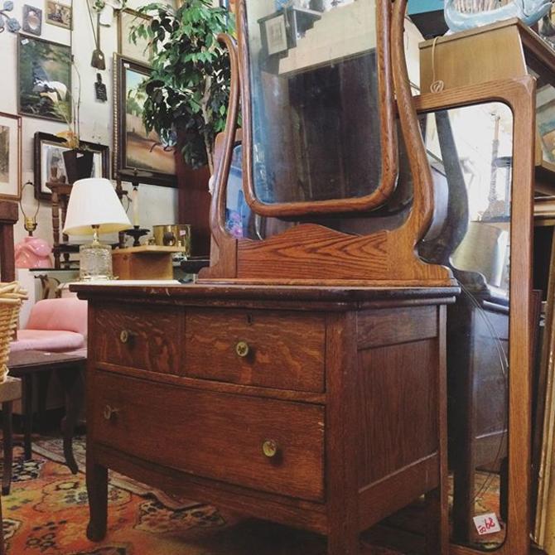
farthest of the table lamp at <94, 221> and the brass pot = the brass pot
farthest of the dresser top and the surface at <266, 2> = the surface at <266, 2>
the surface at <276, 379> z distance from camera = 7.8 feet
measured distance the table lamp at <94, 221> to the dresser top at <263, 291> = 6.4 feet
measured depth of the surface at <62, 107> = 15.9 feet
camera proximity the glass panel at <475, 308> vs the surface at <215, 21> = the glass panel at <475, 308>
